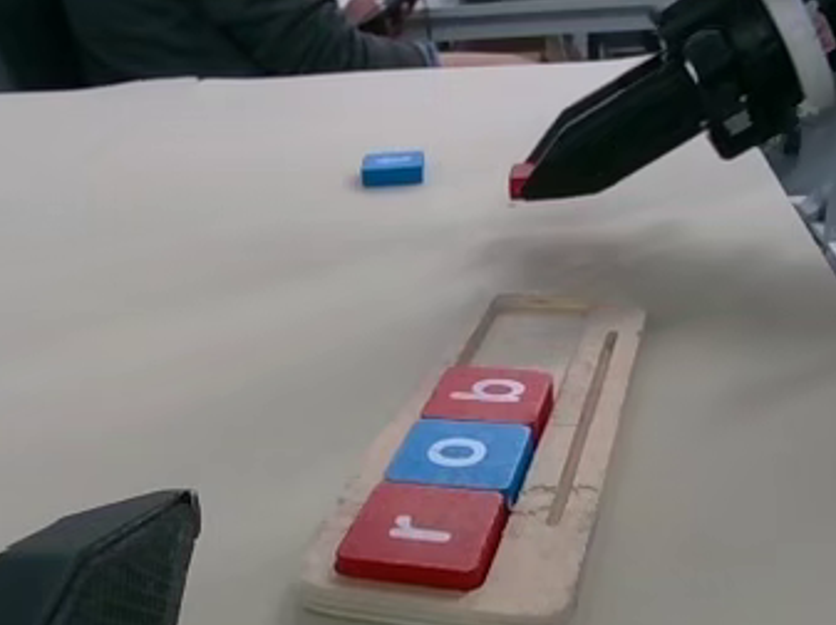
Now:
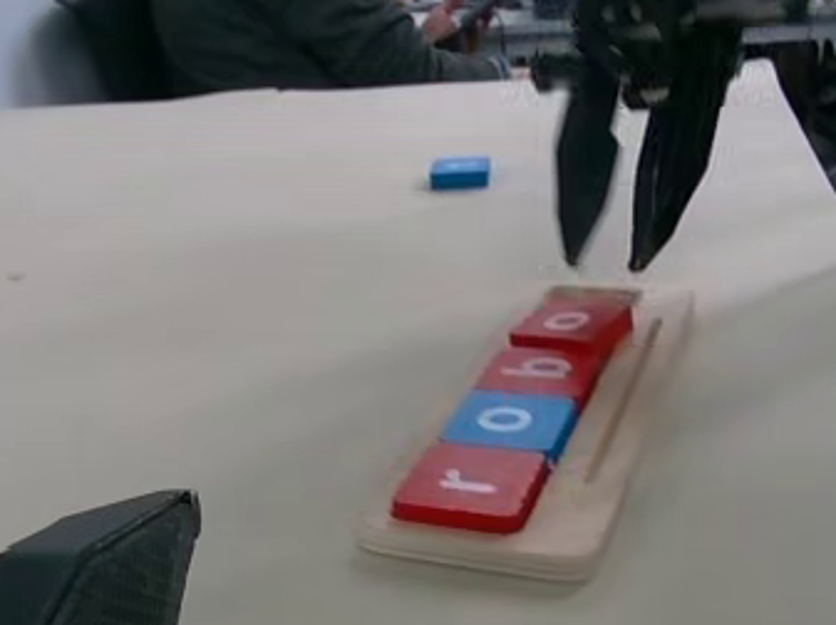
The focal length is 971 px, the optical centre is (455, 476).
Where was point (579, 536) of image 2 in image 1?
[546, 590]
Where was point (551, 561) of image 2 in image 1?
[518, 621]
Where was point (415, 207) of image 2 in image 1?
[348, 206]
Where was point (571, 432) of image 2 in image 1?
[529, 466]
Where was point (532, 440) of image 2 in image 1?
[487, 476]
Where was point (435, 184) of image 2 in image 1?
[367, 181]
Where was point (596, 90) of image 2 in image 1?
moved
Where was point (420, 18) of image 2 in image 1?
[343, 0]
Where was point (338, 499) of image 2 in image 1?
[280, 544]
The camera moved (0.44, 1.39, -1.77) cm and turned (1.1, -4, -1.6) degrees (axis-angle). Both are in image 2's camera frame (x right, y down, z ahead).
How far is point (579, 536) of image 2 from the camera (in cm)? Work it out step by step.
In image 1: (546, 590)
Lens distortion: small
Corrected for the turn = (546, 590) rotated by (-1.1, 4, 1.6) degrees = (612, 614)
Parallax in y = 614 - 536 = 78 px
Pixels from centre = 614 - 476 = 138 px
Depth = (focal length * move down - pixels from centre * move ahead) / parallax = (971 * 1.39 - 138 * (-1.77)) / 78 = (1349.69 - (-244.26)) / 78 = 1593.95 / 78 = 20.4 cm
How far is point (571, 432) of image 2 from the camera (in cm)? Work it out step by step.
In image 1: (529, 466)
Lens distortion: small
Corrected for the turn = (529, 466) rotated by (-1.1, 4, 1.6) degrees = (598, 488)
Parallax in y = 488 - 432 = 56 px
Pixels from centre = 488 - 476 = 12 px
Depth = (focal length * move down - pixels from centre * move ahead) / parallax = (971 * 1.39 - 12 * (-1.77)) / 56 = (1349.69 - (-21.24)) / 56 = 1370.93 / 56 = 24.5 cm
